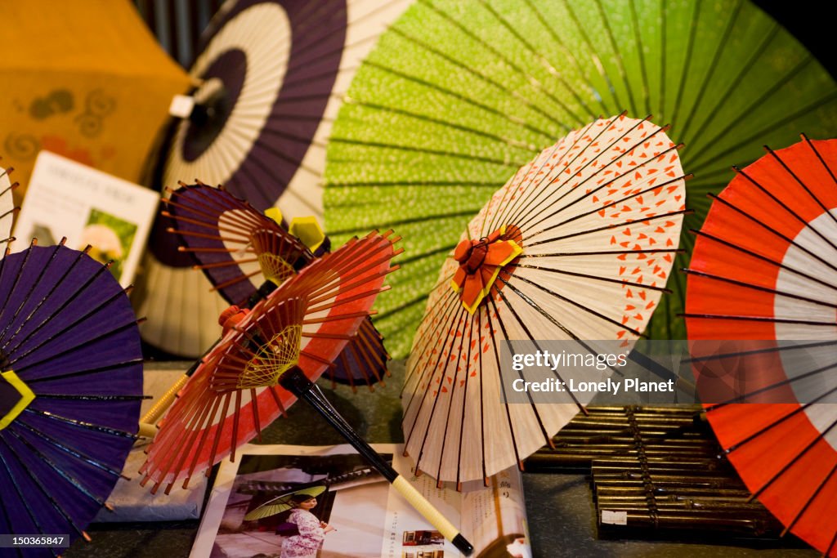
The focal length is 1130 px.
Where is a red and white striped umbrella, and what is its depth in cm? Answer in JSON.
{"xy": [542, 290], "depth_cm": 93.0}
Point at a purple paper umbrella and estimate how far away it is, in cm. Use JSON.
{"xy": [259, 265], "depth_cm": 114.1}
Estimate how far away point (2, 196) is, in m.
0.98
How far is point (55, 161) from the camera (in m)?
1.34
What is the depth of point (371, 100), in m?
1.21
